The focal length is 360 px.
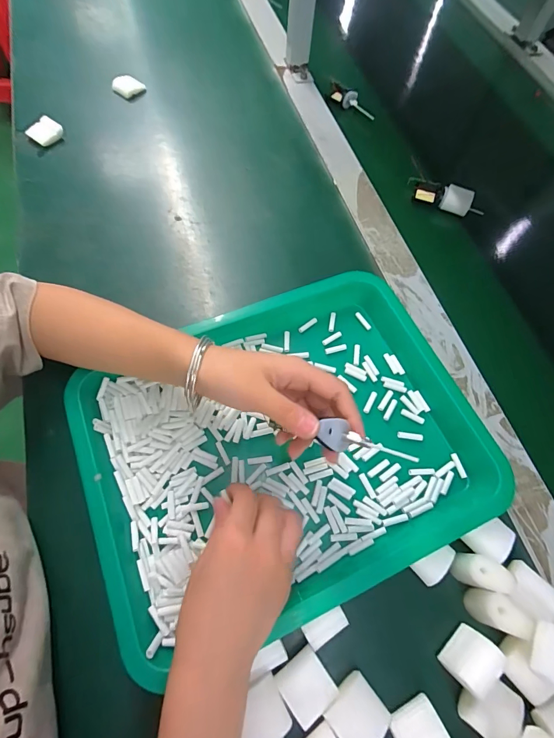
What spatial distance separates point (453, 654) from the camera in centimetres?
26.2

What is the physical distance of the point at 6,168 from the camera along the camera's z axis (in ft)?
4.849

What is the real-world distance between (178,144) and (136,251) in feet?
0.631

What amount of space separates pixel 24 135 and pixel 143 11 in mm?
383

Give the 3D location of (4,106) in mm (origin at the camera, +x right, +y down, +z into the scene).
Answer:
(-1097, -1060, 1454)

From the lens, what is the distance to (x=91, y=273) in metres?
0.403

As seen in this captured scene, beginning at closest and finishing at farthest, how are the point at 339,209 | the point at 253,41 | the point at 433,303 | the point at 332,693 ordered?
the point at 332,693, the point at 433,303, the point at 339,209, the point at 253,41

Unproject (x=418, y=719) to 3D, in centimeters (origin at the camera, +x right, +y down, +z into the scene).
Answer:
(9.8, 24.1, 24.8)

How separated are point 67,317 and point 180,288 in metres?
0.129

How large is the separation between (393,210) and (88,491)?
512 mm

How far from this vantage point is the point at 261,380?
247 mm

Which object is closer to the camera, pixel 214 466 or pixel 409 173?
pixel 214 466

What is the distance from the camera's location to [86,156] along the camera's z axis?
0.478m

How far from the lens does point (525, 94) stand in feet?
2.348

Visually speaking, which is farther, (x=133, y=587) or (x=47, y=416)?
(x=47, y=416)

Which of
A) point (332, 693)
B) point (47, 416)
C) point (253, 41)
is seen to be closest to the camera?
point (332, 693)

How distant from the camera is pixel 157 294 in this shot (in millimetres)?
393

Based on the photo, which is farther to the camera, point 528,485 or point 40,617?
point 528,485

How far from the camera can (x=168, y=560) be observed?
280 mm

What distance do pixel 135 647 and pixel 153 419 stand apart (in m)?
0.168

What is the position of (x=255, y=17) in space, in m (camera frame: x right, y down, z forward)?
(-0.043, -0.689, 0.707)

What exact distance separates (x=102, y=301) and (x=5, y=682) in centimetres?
25.9

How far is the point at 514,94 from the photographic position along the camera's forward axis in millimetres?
725
